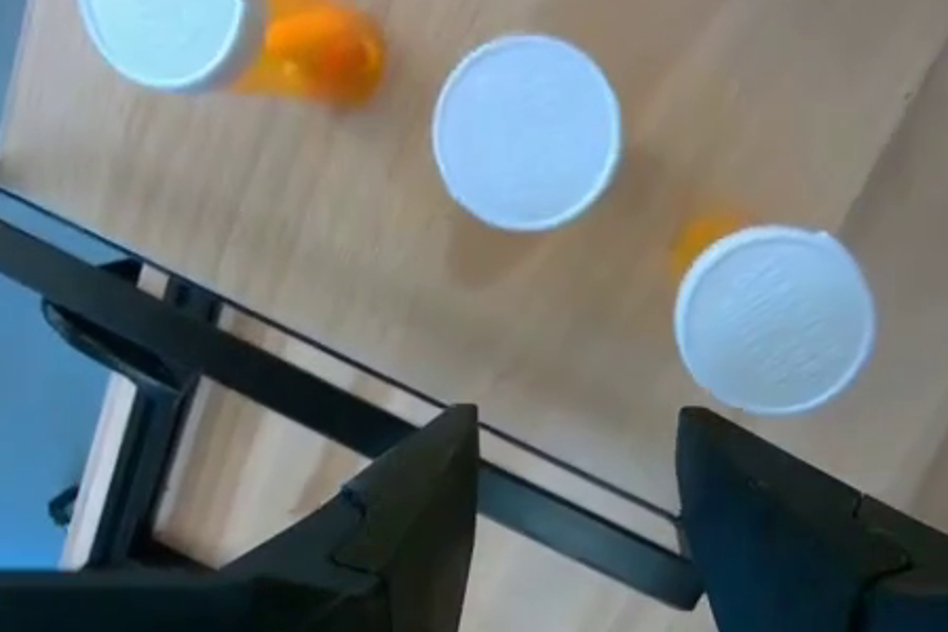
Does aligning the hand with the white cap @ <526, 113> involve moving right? No
